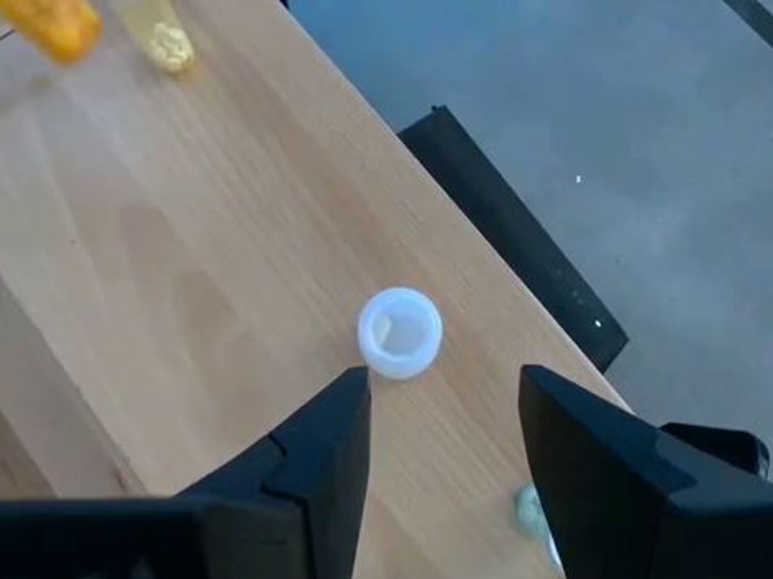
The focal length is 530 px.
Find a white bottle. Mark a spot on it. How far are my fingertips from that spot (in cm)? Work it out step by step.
Where the fingertips would meet: pixel (453, 385), depth ≈ 10.9 cm
White bottle: pixel (401, 333), depth ≈ 19.5 cm
Forward = object depth - fingertip depth = 19.5 - 10.9 = 8.6 cm
Right of the fingertips ≈ -1.1 cm
Down from the fingertips ≈ -0.4 cm
Total distance = sqrt(forward^2 + right^2 + down^2) = sqrt(8.6^2 + (-1.1)^2 + (-0.4)^2) = 8.7 cm
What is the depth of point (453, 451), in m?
0.251
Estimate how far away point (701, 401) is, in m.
1.231
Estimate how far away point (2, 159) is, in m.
0.270
